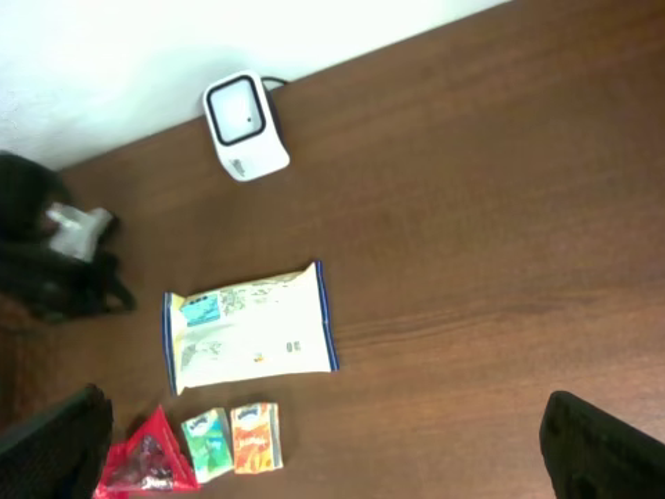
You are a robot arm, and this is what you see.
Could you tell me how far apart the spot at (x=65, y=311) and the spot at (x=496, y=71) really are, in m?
0.604 m.
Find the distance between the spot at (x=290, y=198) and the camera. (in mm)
637 mm.
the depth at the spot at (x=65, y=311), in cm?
46.8 cm.
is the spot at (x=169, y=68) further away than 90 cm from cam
No.
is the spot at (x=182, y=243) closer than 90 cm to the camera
Yes.
